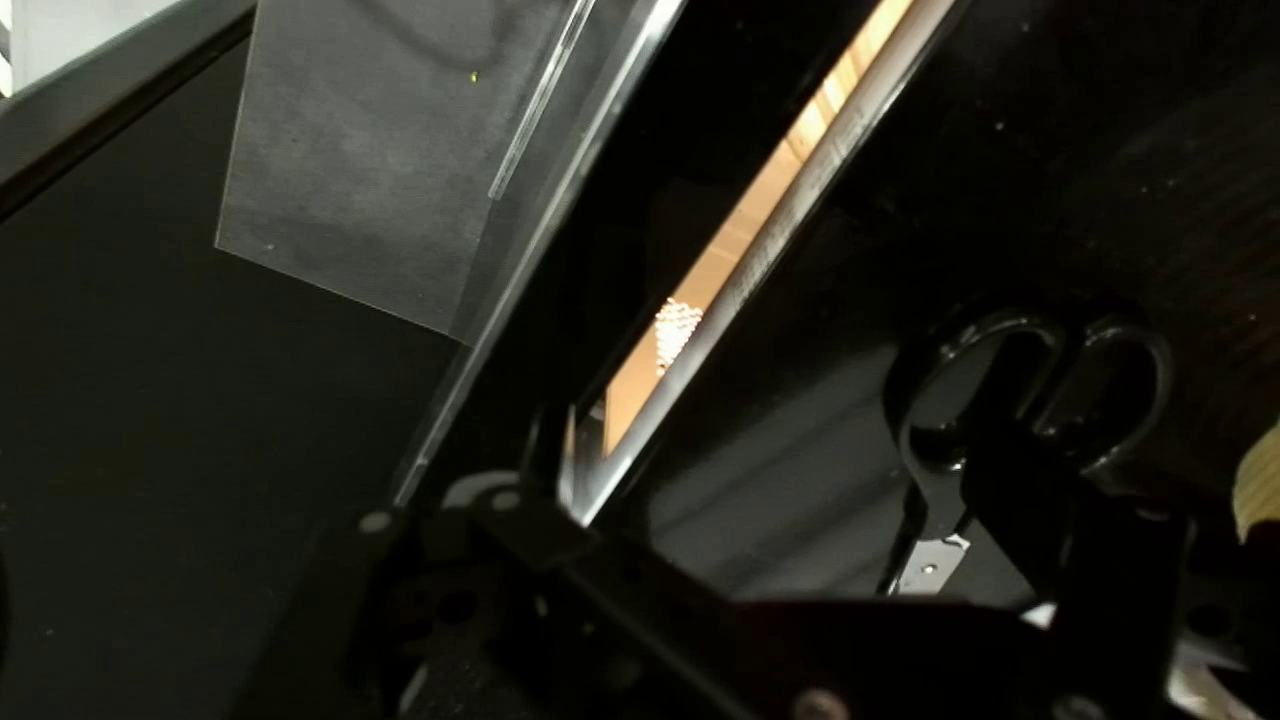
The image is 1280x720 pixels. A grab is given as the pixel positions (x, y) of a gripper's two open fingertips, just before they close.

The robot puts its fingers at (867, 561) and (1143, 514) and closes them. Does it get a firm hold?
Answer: No

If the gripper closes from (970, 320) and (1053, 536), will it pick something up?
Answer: No

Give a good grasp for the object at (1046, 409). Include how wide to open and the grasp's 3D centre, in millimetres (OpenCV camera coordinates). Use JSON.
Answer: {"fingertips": [[828, 461], [1211, 401]], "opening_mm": 89, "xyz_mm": [92, 18, 181]}

